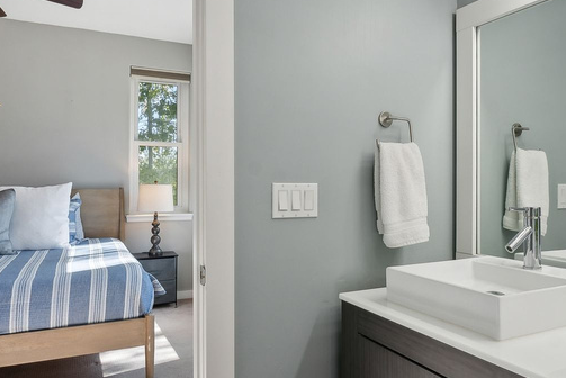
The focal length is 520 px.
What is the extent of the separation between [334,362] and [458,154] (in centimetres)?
86

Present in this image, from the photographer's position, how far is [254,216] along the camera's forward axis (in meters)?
1.56

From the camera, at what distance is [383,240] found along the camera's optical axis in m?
1.74

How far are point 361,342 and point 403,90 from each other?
2.84 ft

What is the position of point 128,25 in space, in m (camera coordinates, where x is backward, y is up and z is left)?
(-4.69, 1.44, 1.33)

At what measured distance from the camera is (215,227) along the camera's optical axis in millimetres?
1498

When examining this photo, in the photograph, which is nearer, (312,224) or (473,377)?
(473,377)

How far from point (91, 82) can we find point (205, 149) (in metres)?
3.78

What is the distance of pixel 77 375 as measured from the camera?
324 centimetres

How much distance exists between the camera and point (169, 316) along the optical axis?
448 cm

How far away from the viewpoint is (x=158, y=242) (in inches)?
191

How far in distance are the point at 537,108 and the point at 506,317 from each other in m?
0.84

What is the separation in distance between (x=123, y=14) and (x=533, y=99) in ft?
12.0

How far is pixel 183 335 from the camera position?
3.96 metres

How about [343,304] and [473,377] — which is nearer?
[473,377]

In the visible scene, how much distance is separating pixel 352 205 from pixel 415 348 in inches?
22.6

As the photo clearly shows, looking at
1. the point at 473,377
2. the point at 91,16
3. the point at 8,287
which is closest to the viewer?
the point at 473,377

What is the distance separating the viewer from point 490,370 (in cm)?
102

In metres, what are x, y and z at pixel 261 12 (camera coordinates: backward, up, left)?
(-1.56, 0.53, 0.06)

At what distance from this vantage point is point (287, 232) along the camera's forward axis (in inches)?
63.4

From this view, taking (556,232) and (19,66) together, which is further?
(19,66)

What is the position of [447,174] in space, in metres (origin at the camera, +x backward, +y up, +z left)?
(-1.87, 0.05, -0.62)

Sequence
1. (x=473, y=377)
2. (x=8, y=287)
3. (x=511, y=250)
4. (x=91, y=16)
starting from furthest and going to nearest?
(x=91, y=16), (x=8, y=287), (x=511, y=250), (x=473, y=377)
